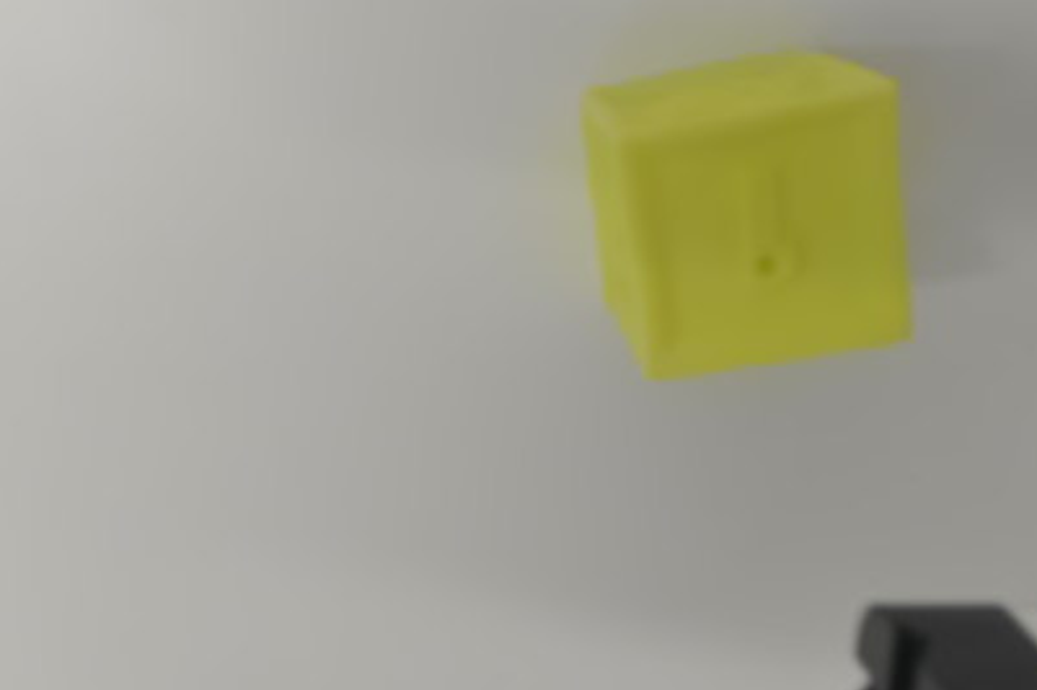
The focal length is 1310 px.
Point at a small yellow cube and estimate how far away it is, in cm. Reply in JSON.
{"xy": [740, 177], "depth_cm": 26.4}
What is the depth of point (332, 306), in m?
0.323
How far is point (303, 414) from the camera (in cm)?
33.2
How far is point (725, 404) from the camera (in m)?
0.330
